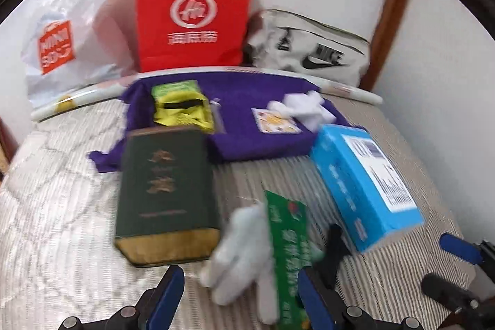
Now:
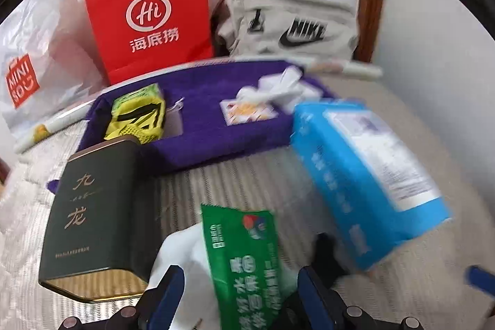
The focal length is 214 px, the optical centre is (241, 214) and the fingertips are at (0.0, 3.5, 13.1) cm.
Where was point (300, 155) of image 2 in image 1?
[318, 164]
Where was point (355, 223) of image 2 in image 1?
[357, 217]
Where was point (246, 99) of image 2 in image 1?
[277, 112]
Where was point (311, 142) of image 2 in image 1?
[330, 156]
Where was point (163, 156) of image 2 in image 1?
[216, 148]
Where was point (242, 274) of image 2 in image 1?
[289, 242]
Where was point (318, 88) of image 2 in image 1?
[331, 111]
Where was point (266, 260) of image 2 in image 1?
[302, 235]
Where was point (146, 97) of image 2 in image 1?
[189, 91]
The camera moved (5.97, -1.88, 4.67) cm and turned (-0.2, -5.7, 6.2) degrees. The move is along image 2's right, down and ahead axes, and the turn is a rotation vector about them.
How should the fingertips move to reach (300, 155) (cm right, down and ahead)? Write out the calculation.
Same point in image 1: (318, 164)
Lens distortion: too large to triangulate
Depth by eye ~ 20.9 cm
Right of the camera ~ 6.1 cm
Down from the camera ~ -6.1 cm
Offset = (right, down, depth) - fingertips = (6.1, -6.1, 20.9) - (0.0, 3.5, 13.1) = (6.1, -9.6, 7.8) cm
If I closed now, would that point be between the fingertips? no
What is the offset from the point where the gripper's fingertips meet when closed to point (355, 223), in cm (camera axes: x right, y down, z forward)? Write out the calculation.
Same point in image 1: (357, 217)
Lens distortion: too large to triangulate
Depth by eye ~ 14.0 cm
Right of the camera ~ 8.3 cm
Down from the camera ~ 0.6 cm
Offset = (right, down, depth) - fingertips = (8.3, 0.6, 14.0) - (0.0, 3.5, 13.1) = (8.3, -2.9, 0.9) cm
If I closed now, would that point be between the fingertips? no
